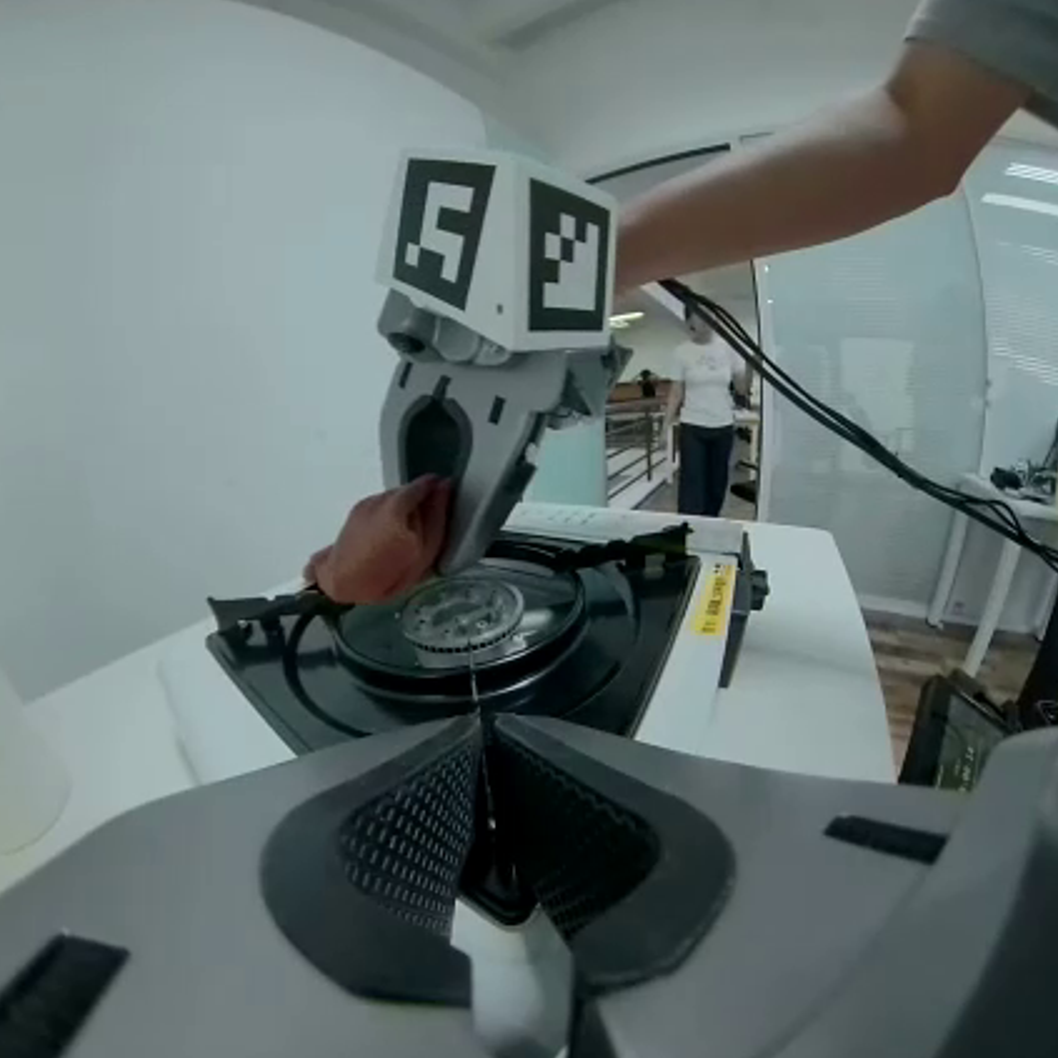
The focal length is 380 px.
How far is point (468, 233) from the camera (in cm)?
10.9
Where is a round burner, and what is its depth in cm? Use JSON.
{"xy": [463, 619], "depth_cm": 18.2}
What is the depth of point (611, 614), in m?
0.180
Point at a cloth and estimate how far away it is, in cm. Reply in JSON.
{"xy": [381, 549], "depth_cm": 15.9}
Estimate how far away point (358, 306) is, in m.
0.885
